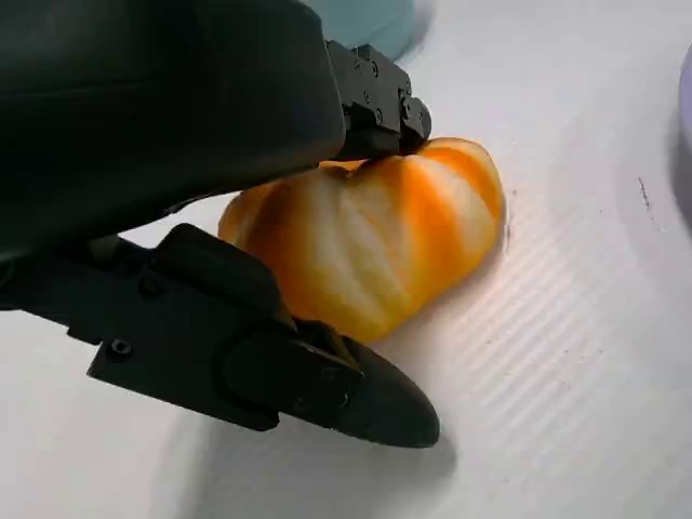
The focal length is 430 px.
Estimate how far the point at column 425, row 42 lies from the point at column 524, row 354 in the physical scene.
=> 0.200 m.
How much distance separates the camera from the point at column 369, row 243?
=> 0.130 m.
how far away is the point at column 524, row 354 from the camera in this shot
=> 0.129 m.
